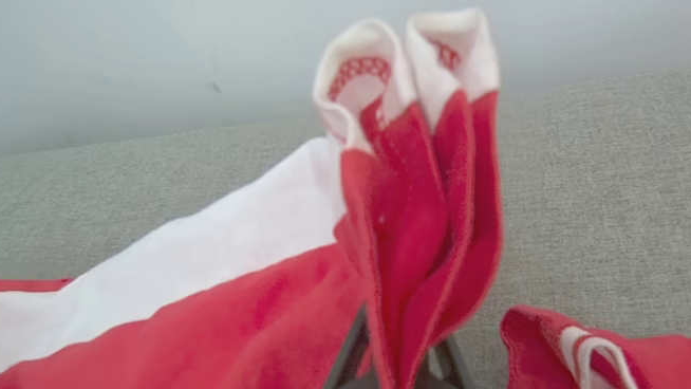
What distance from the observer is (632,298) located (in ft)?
0.583

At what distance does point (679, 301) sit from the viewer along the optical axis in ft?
0.561

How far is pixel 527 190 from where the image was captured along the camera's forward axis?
0.742ft

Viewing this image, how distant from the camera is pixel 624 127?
232 millimetres

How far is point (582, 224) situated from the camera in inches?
8.08

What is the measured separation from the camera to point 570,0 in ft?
1.242
